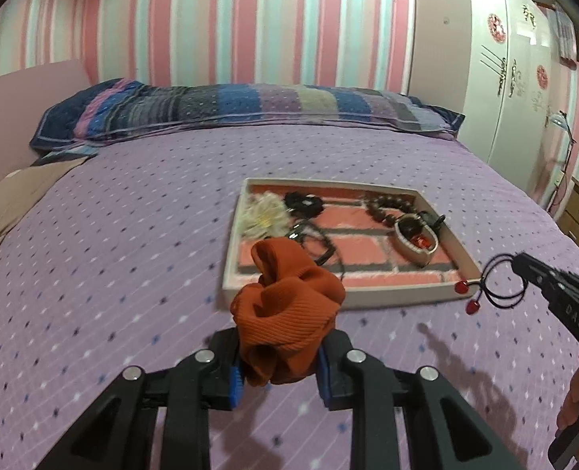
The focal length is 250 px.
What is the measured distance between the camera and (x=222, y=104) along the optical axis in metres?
0.833

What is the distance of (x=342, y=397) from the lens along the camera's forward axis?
61 millimetres

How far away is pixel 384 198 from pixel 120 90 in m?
1.419

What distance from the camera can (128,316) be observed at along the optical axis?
0.211 meters

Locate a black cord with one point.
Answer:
[503,281]

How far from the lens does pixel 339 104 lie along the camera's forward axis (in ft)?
3.048

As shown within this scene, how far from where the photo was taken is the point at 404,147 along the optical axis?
2.631ft

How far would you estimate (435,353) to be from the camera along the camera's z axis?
20.2 centimetres

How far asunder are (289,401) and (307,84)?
5.437 feet

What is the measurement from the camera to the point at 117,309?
216 mm

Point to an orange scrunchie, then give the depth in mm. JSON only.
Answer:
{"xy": [288, 311], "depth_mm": 82}

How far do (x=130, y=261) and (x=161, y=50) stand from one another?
4.988 ft

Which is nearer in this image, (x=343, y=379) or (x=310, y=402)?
(x=343, y=379)

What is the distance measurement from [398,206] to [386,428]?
1.429 ft

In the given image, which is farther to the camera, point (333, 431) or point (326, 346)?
point (333, 431)

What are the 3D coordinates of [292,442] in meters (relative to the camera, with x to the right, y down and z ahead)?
(0.005, 0.157, 0.137)

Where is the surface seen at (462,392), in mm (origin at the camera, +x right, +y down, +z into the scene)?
(177, 153, 161)

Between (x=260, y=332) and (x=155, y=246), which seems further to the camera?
(x=155, y=246)

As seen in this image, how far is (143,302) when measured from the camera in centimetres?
23.1
